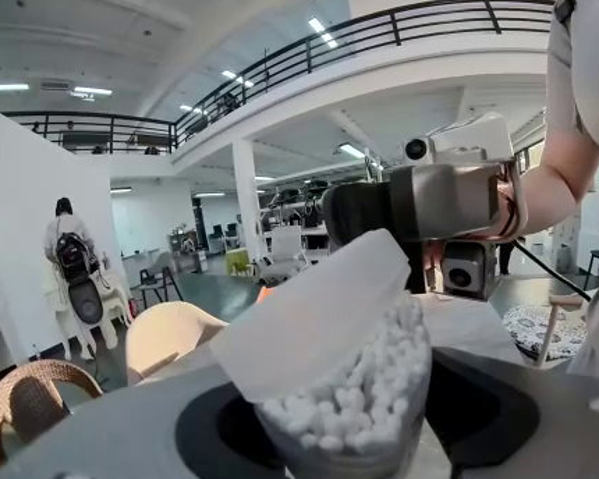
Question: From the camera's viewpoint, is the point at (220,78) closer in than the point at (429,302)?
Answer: no

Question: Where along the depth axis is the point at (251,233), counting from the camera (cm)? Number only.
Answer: 355

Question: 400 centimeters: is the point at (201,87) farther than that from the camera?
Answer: yes

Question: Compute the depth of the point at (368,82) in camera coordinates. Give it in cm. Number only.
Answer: 210

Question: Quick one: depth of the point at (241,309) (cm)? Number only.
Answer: 273

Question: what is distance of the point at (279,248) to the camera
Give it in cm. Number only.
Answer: 275

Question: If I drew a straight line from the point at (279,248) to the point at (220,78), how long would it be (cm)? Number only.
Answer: 644

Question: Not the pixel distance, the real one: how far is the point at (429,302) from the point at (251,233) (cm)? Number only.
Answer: 329

